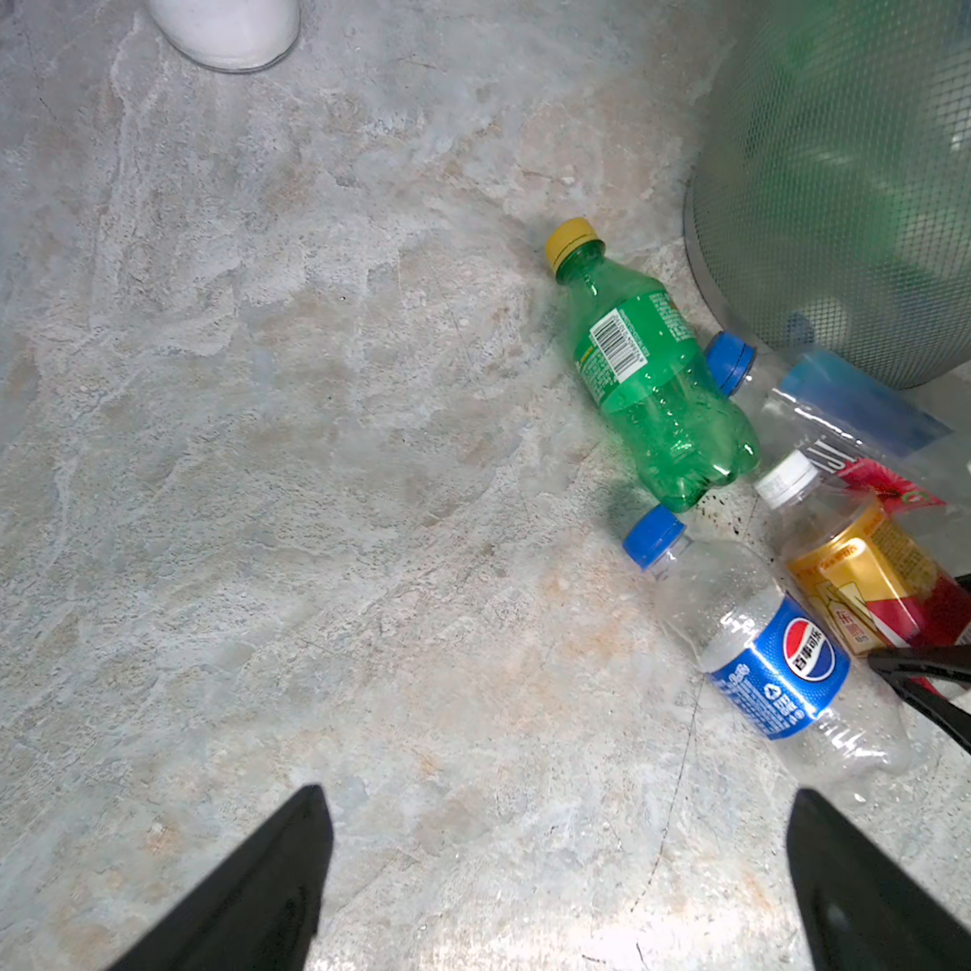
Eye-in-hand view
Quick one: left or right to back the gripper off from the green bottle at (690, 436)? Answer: left
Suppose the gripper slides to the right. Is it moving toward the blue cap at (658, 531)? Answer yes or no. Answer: Yes.
